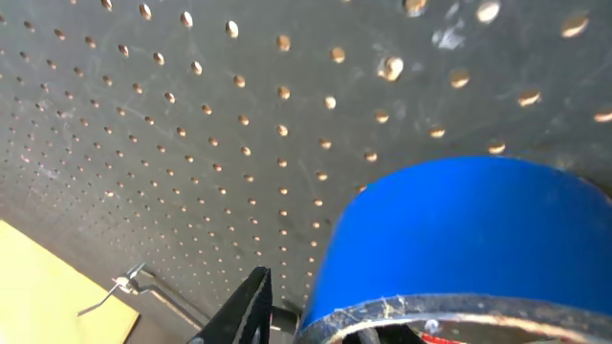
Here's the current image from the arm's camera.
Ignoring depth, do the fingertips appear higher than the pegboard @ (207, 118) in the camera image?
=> Nope.
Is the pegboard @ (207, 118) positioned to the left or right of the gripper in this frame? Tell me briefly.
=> For the pegboard, it's left.
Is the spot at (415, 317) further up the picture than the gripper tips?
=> Nope.
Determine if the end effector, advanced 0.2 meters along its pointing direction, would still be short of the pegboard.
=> Nope
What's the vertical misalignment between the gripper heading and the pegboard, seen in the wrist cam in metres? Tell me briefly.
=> Moving 0.025 meters up aligns it.
